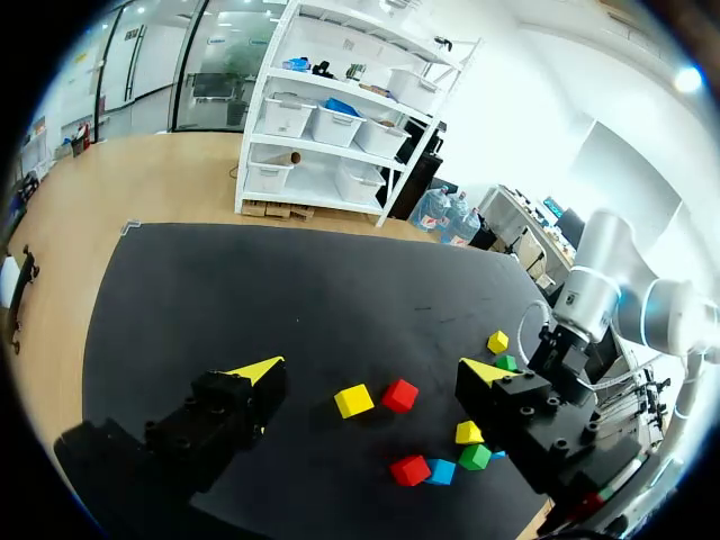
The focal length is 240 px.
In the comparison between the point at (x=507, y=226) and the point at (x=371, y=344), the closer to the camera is the point at (x=371, y=344).
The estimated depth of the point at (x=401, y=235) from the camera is 201 cm.
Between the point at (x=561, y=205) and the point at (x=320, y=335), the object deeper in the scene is the point at (x=561, y=205).
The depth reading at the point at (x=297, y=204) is 162 cm.
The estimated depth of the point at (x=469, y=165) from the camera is 240 cm.
